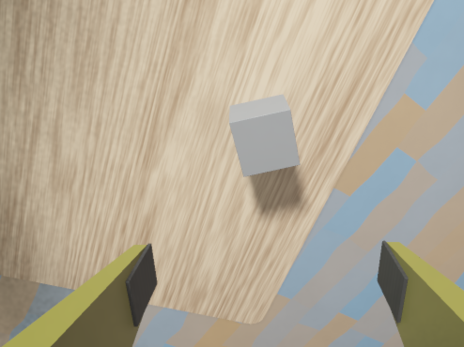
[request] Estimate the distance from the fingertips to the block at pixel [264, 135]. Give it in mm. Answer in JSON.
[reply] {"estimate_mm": 182}
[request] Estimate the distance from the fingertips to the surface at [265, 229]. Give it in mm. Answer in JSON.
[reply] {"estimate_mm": 274}
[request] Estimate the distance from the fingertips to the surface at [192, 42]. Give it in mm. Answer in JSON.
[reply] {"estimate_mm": 237}
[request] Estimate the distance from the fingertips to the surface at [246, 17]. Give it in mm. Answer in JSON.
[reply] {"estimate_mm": 237}
